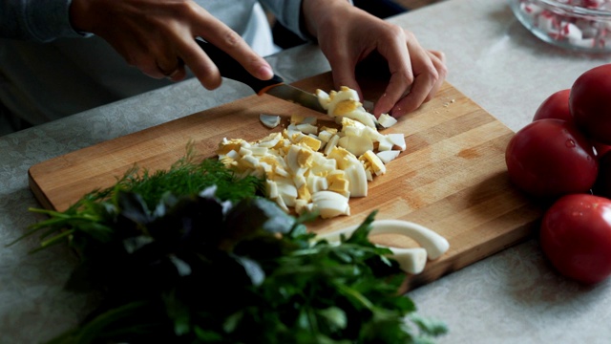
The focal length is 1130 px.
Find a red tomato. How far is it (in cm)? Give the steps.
Position in the image: (551, 159)
Endpoints: (506, 150), (598, 168)
Apparent span = sqrt((598 - 506)^2 + (168 - 150)^2) = 94 px
Real span: about 6.5 cm
Distance = focal length * real span / apparent span = 1130 * 6.5 / 94 = 78.1 cm
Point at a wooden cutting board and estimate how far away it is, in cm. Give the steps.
Position in the image: (407, 192)
Endpoints: (36, 165), (540, 211)
Apparent span = sqrt((540 - 36)^2 + (211 - 165)^2) = 506 px
Real span: about 37.4 cm
Distance = focal length * real span / apparent span = 1130 * 37.4 / 506 = 83.5 cm
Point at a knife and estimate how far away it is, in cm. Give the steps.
Position in the image: (256, 83)
Endpoints: (196, 41), (326, 112)
Apparent span = sqrt((326 - 196)^2 + (112 - 41)^2) = 148 px
Real span: about 11.5 cm
Distance = focal length * real span / apparent span = 1130 * 11.5 / 148 = 87.8 cm
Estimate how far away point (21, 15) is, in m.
0.888
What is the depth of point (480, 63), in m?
1.004
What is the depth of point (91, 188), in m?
0.807
